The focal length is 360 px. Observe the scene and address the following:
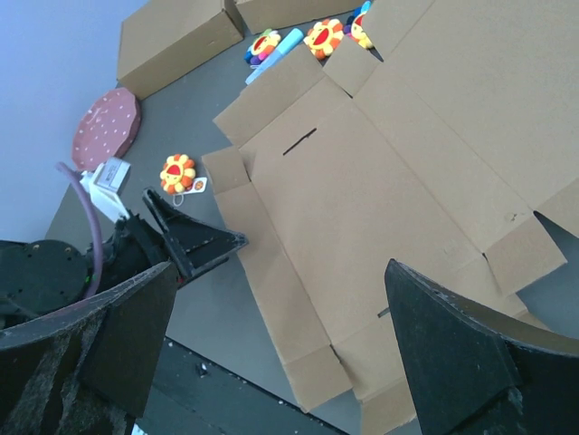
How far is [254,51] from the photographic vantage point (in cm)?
59.0

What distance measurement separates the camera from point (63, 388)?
0.07m

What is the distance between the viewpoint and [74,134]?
0.80m

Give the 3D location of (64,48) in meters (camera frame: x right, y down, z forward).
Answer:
(-0.482, -0.368, 0.751)

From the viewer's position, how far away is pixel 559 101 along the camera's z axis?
0.31 m

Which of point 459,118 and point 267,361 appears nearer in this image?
point 459,118

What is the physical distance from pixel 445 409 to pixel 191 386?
1.391 ft

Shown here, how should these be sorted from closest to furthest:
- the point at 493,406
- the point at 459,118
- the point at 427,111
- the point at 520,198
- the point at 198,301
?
the point at 493,406
the point at 520,198
the point at 459,118
the point at 427,111
the point at 198,301

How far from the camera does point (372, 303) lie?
0.38 m

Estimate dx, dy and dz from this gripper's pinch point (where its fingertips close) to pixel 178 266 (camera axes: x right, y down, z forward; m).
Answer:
(-0.104, 0.025, 0.196)

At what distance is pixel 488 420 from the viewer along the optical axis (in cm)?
7.6

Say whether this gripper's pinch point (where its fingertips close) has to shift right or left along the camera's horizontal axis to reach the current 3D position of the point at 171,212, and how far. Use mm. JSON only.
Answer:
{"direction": "left", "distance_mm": 116}

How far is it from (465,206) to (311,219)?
0.580 ft

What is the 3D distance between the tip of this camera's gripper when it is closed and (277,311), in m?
0.29

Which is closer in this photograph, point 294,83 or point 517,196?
point 517,196

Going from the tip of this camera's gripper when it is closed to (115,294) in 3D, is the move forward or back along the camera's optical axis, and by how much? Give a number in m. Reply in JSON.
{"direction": "back", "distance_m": 0.046}

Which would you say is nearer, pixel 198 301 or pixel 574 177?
pixel 574 177

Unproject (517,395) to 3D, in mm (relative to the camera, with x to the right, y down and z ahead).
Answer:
(43, 33, 66)

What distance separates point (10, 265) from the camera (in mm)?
259

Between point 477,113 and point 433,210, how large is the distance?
0.351 feet

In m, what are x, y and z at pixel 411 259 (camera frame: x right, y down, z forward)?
(0.130, 0.042, 0.378)

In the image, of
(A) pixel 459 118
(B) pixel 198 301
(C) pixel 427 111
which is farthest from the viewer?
(B) pixel 198 301

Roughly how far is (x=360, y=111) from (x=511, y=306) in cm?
29.0

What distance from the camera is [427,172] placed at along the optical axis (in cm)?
40.1

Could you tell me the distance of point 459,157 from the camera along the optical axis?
14.42 inches

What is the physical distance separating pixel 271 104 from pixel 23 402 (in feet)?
1.70

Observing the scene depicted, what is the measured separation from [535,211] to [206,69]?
583mm
